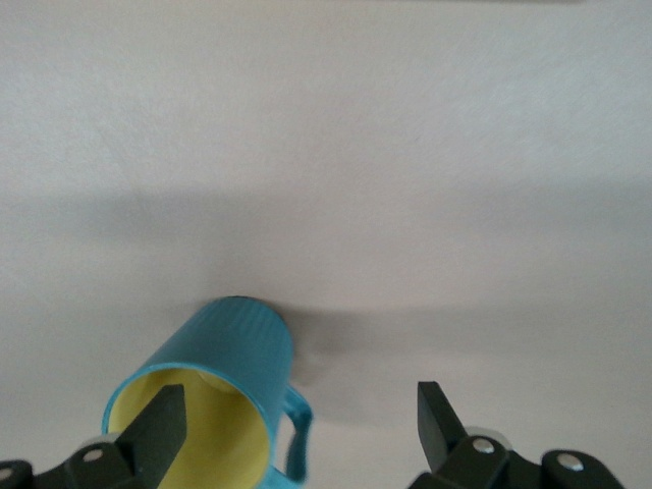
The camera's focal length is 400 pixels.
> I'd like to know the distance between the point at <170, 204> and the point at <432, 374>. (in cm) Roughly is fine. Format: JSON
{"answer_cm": 21}
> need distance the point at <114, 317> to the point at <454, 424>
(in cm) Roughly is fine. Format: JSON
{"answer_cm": 24}
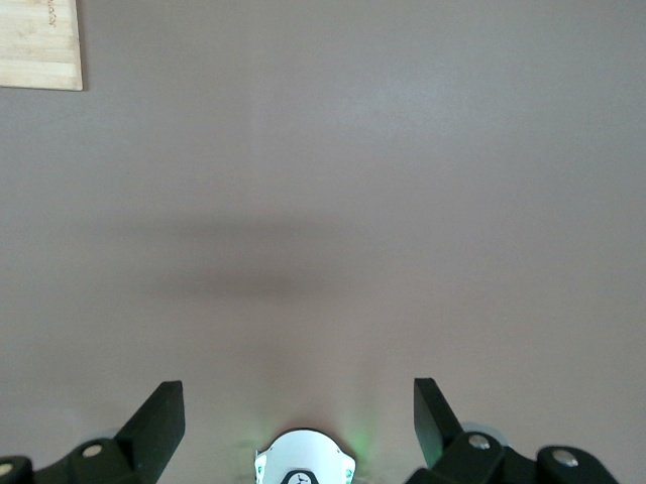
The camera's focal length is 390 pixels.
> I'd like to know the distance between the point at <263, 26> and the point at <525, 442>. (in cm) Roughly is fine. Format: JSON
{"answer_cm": 84}
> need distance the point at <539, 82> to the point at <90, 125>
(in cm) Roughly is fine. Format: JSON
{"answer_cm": 69}
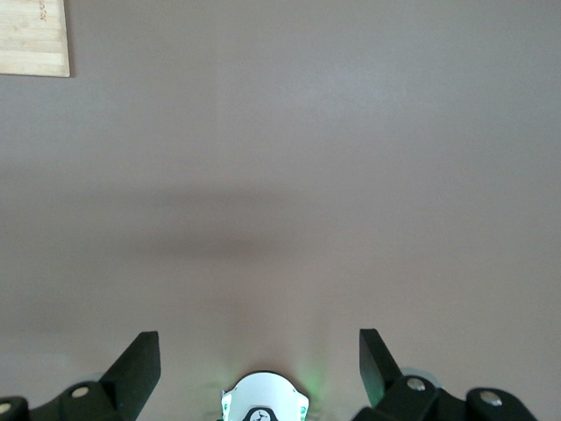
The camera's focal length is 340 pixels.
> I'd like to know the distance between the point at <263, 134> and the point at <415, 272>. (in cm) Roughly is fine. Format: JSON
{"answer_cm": 39}
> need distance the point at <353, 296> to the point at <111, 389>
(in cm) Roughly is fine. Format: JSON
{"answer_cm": 61}
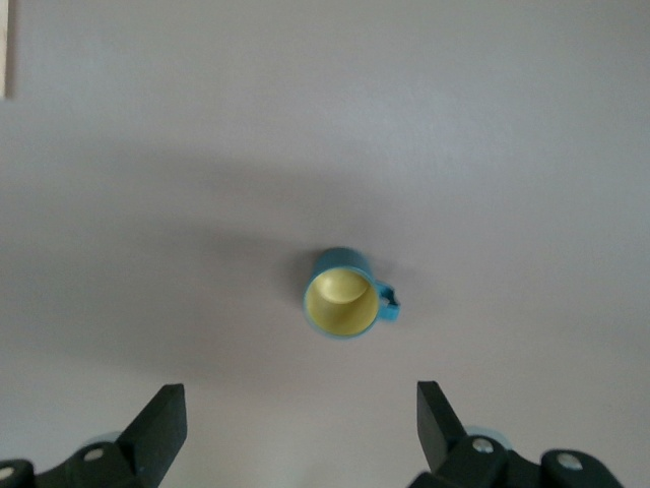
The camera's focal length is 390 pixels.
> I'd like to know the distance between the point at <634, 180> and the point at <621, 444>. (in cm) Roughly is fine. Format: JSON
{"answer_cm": 36}
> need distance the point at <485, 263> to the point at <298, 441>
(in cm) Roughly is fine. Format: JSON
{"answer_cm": 36}
